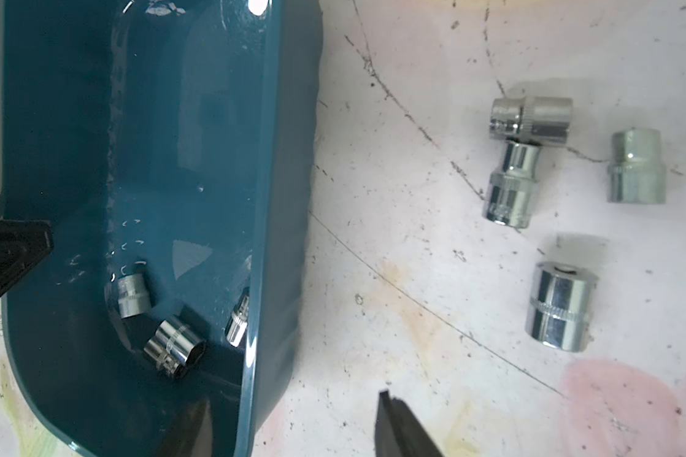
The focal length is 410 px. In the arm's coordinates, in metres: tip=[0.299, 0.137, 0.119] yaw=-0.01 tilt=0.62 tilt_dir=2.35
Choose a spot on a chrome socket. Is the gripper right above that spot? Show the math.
Chrome socket: pixel (561, 283)
Going straight down, the gripper lands at: (396, 298)
Error right in the image: about 0.062 m
Error up in the image: about 0.019 m
Image right, in the arm's axes = (cos(yaw), sin(yaw)) = (cos(-0.01), sin(-0.01)) = (1.000, -0.010)
Image up, in the arm's axes = (-sin(yaw), cos(yaw)) = (0.010, 1.000)
Move = error right * image right + error up * image up = 0.062 * (1.000, -0.010) + 0.019 * (0.010, 1.000) = (0.062, 0.018) m
New position = tip + move = (0.299, 0.137) + (0.062, 0.018) = (0.361, 0.155) m
Distance to move = sqrt(0.062^2 + 0.018^2) = 0.065 m
Lined up (within 0.02 m)? 0.065 >= 0.02, so no
